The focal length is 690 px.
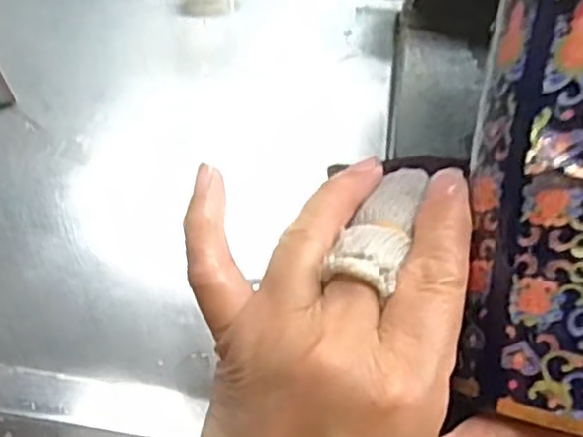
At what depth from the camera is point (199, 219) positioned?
236 millimetres

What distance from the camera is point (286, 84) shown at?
358mm

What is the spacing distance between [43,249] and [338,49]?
0.17 metres

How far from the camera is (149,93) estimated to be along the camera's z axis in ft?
1.12

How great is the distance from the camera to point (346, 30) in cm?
36.7

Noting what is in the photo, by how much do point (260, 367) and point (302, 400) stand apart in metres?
0.02

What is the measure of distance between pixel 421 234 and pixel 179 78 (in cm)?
16.2

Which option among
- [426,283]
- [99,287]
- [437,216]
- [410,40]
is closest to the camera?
[426,283]

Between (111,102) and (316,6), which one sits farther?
(316,6)

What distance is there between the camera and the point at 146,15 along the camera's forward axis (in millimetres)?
355

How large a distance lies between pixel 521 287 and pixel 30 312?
0.20m

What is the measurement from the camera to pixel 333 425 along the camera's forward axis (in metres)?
0.20

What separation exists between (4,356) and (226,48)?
185 mm

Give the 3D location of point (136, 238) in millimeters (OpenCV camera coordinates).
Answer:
(-72, 9, 317)

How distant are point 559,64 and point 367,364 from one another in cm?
10.0

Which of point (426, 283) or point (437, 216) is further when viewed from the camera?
point (437, 216)

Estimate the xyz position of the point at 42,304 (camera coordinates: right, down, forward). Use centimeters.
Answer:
(-11.3, 3.8, 30.0)

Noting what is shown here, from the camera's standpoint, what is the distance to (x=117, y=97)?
338 millimetres

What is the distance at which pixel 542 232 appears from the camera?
22.0 cm

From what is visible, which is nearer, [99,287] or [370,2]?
[99,287]

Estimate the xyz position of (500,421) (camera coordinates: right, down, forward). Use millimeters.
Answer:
(63, 64, 227)

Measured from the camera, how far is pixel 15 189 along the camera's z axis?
0.31 m

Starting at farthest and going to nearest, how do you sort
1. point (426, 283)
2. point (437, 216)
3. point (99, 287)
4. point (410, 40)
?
1. point (410, 40)
2. point (99, 287)
3. point (437, 216)
4. point (426, 283)
